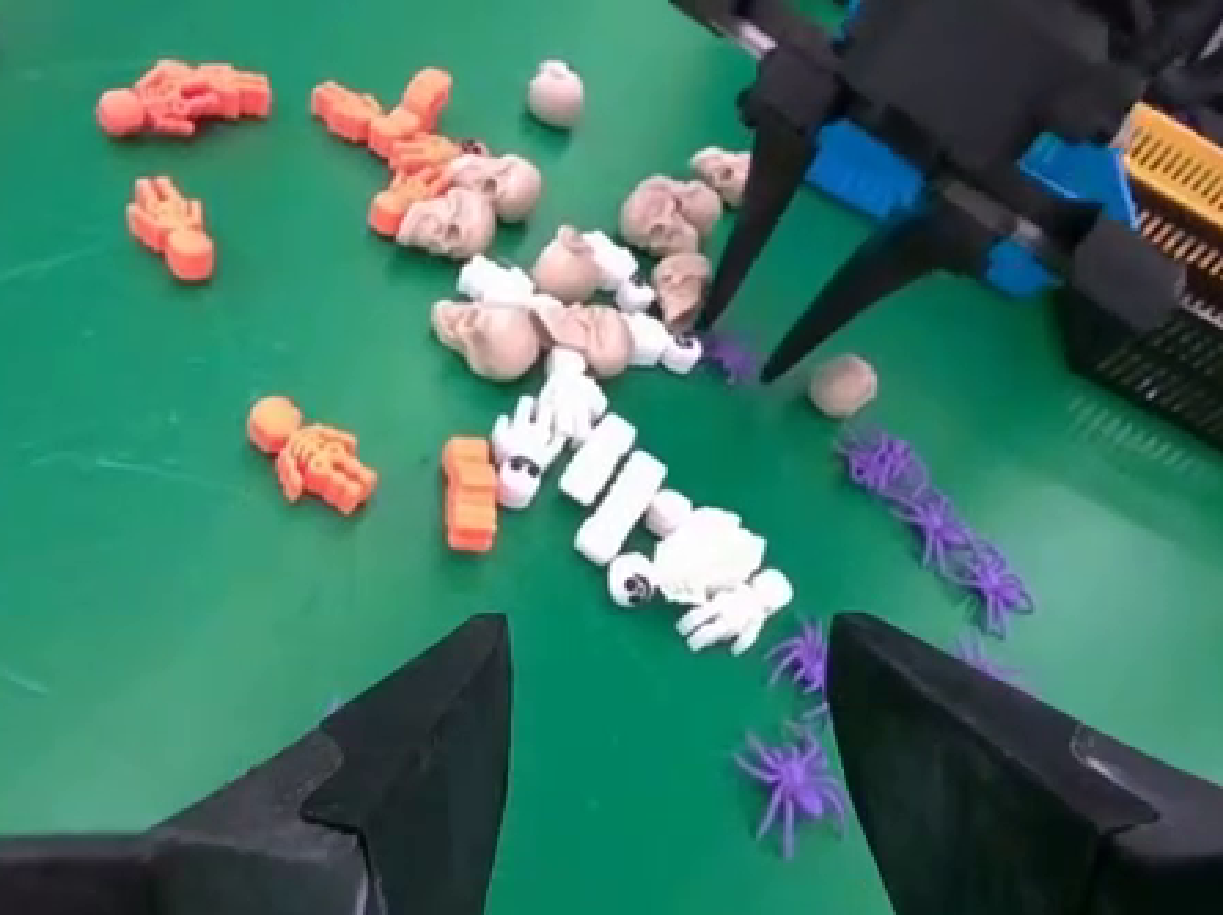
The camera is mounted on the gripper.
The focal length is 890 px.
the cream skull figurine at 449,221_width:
2.6 cm
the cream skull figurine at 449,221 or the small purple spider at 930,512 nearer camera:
the cream skull figurine
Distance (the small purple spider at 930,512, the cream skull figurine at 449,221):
18.7 cm
